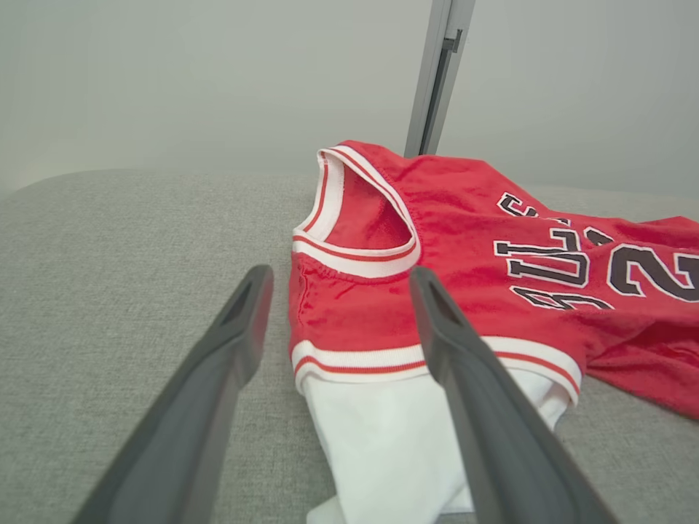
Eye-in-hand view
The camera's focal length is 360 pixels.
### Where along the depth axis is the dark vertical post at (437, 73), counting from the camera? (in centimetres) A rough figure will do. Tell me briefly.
63 cm.

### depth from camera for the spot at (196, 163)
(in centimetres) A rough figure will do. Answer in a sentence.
The spot at (196, 163) sits about 69 cm away.

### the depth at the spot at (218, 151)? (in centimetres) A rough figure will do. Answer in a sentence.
The camera is 68 cm from the spot at (218, 151).

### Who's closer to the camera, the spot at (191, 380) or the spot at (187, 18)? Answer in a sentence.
I'd say the spot at (191, 380).

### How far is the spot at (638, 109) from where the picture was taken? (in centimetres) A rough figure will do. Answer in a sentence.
It's roughly 64 cm from the lens.

